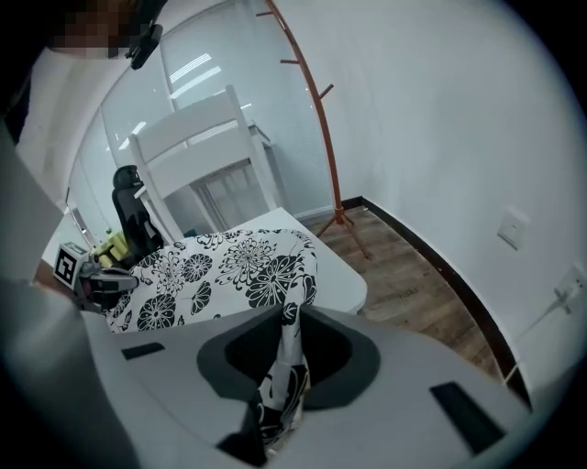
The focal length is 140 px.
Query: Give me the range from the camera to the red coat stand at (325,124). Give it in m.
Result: 0.536 meters.
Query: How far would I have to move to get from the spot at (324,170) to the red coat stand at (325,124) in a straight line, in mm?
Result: Looks like 564 millimeters.
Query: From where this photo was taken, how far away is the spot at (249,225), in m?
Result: I'd say 0.410 meters.
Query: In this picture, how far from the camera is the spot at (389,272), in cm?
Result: It's about 61.0 centimeters away.
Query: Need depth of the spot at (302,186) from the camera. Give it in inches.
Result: 45.4 inches, roughly.
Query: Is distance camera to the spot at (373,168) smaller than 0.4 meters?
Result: No.
